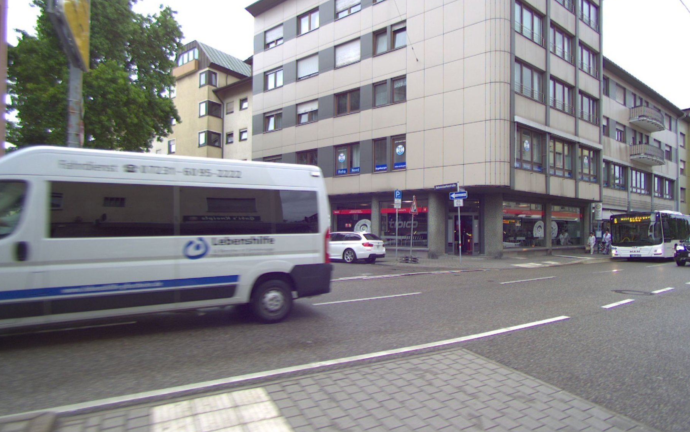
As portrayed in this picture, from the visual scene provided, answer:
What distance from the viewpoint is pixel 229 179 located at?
566 cm

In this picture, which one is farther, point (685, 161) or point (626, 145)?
point (685, 161)

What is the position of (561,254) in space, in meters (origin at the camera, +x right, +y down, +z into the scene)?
(12.14, 2.10, 20.77)

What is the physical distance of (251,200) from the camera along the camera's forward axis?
576 cm

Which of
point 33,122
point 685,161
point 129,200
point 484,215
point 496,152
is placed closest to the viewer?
point 129,200

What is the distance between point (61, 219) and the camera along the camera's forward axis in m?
4.88

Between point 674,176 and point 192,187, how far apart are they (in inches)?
1993

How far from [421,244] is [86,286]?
56.6 feet

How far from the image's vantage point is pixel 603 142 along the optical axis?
28.6m

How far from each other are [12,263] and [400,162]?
18902 mm

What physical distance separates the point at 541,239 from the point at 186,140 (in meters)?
32.4

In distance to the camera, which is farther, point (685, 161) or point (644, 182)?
point (685, 161)

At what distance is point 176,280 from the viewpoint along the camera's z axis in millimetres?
5215

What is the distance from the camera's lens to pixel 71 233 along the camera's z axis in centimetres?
479

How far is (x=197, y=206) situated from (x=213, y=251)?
2.13 feet

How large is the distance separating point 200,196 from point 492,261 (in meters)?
14.8

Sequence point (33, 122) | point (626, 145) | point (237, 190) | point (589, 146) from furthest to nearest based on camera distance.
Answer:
1. point (626, 145)
2. point (589, 146)
3. point (33, 122)
4. point (237, 190)

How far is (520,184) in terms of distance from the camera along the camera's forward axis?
63.1 ft

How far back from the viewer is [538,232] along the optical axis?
22.9 m

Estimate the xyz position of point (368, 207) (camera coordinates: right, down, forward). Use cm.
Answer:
(143, -48, 2294)

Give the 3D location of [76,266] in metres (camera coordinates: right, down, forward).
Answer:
(-3.30, 0.59, 4.72)

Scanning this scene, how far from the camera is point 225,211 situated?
5.56 m

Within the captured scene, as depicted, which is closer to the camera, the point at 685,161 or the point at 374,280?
the point at 374,280
